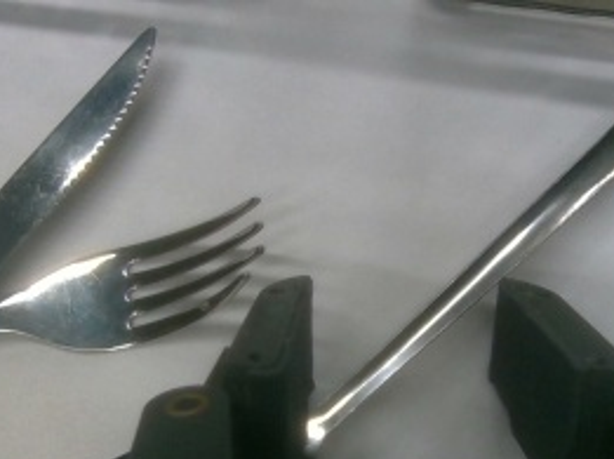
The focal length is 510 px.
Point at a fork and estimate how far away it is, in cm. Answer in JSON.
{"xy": [88, 309], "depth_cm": 11.9}
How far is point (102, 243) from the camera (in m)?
0.126
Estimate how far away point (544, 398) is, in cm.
7.6
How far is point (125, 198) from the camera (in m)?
0.128
